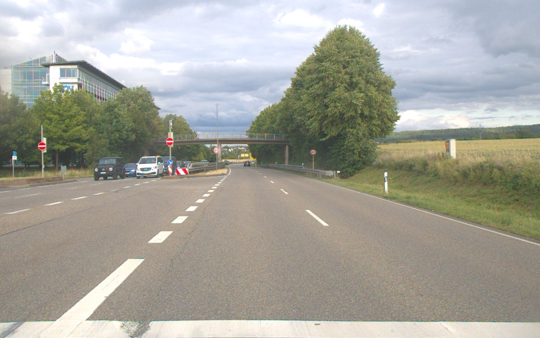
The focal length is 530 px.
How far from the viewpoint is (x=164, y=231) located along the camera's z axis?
11.3 metres

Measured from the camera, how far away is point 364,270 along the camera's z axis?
7575 mm

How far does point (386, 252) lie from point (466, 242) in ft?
6.62

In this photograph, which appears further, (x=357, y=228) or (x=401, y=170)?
(x=401, y=170)

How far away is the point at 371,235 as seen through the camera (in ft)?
36.7

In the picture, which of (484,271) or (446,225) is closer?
(484,271)

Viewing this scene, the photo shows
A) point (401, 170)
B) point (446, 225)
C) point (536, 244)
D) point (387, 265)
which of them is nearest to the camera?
point (387, 265)

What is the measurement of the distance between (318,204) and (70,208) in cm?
832

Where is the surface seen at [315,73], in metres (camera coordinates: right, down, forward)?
(4.18, -8.29, 48.61)

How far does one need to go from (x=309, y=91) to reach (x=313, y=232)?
37207 mm

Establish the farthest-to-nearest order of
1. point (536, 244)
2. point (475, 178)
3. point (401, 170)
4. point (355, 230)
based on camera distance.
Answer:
point (401, 170) → point (475, 178) → point (355, 230) → point (536, 244)

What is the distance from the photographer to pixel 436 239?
35.1 ft

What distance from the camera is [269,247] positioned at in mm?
9363

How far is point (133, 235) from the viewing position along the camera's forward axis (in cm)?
1076

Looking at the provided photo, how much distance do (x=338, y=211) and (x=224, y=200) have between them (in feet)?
17.2

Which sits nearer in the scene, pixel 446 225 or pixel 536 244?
pixel 536 244

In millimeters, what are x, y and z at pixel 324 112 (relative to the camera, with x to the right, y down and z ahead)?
(4867, -4854, 47709)

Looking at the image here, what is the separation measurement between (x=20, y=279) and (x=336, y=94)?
40.8m

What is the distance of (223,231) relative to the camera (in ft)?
37.4

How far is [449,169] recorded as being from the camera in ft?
94.2

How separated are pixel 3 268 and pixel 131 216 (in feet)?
23.1

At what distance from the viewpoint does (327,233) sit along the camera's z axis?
1129 centimetres

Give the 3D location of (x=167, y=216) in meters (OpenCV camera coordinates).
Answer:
(-2.77, 1.22, 14.41)
